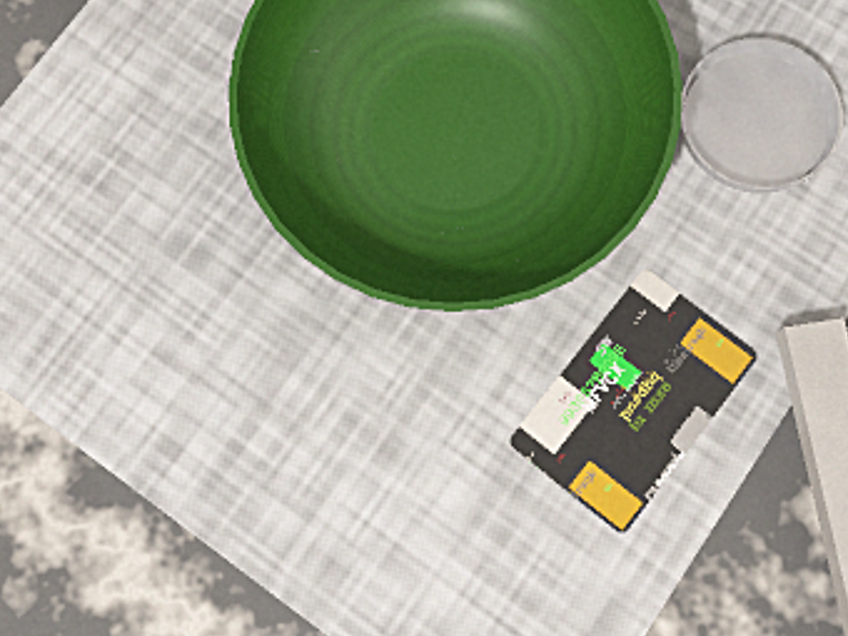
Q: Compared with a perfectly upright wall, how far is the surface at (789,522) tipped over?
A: approximately 90 deg
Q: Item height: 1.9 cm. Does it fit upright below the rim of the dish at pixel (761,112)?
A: no
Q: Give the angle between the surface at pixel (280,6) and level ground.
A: approximately 68 deg
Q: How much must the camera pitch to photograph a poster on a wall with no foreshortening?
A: approximately 79 deg
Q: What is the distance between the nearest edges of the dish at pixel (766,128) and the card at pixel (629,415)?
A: approximately 4.4 cm
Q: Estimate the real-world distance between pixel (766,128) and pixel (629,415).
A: approximately 12.6 cm
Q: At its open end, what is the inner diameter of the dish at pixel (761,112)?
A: approximately 5.9 cm
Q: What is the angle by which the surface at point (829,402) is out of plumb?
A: approximately 90 deg
